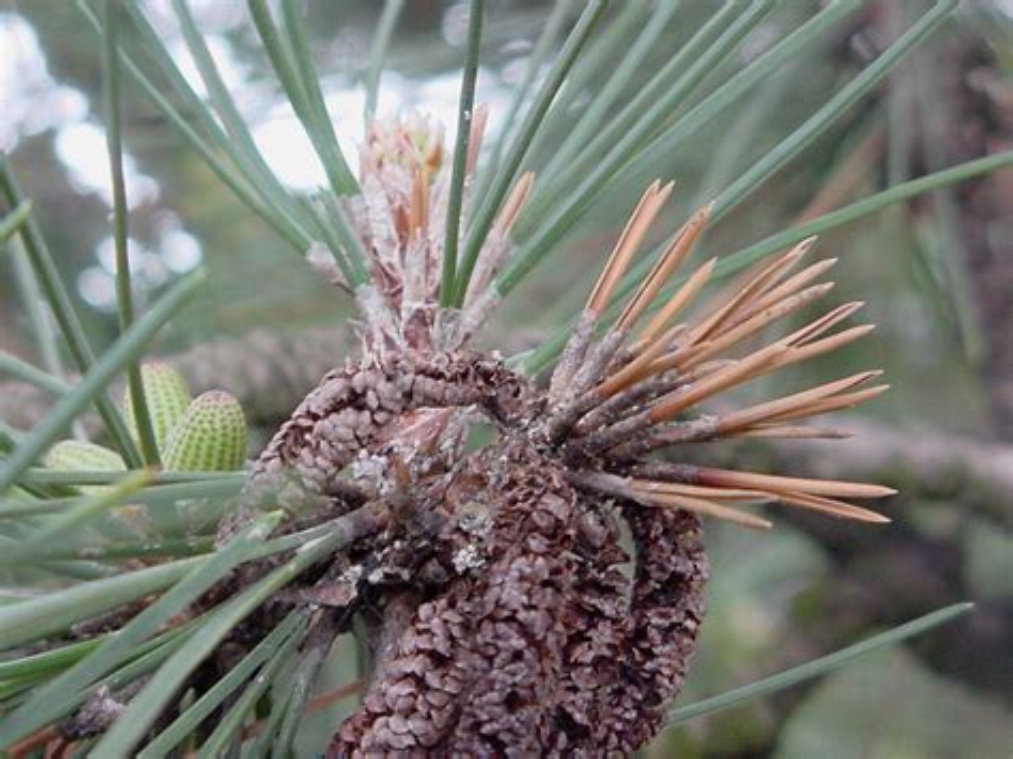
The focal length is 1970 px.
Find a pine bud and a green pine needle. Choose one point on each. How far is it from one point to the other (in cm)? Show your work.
Pine bud: pixel (159, 400), depth ≈ 34.2 cm
Green pine needle: pixel (817, 665), depth ≈ 33.4 cm
Difference in the image plane ≈ 12.1 cm
Depth difference = 34.2 − 33.4 = 0.8 cm
Total distance = √(difference in the image plane² + depth difference²) = √(12.1² + 0.8²) = 12.1 cm
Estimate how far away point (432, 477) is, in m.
0.312
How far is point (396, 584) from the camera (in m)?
0.310
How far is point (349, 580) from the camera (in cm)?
30.2
